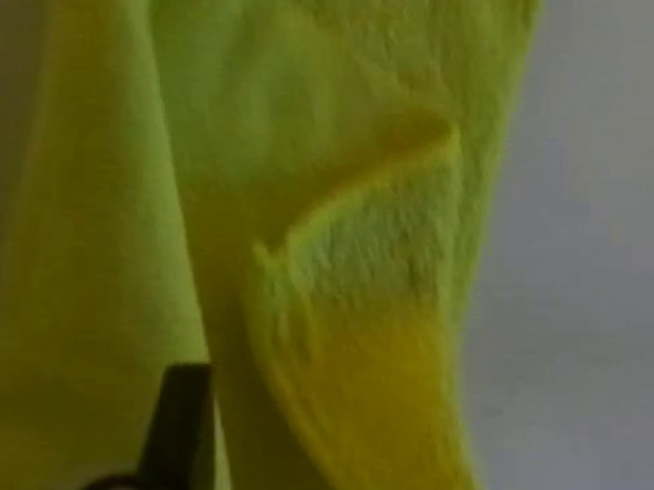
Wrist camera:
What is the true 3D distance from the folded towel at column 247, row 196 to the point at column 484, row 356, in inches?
about 3.2 inches

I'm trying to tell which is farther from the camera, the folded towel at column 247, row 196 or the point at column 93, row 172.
the folded towel at column 247, row 196

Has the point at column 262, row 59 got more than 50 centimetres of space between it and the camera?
no

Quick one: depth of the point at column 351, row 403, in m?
about 0.224 metres

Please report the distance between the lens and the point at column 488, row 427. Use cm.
about 26.5 centimetres

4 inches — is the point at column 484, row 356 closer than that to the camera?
no

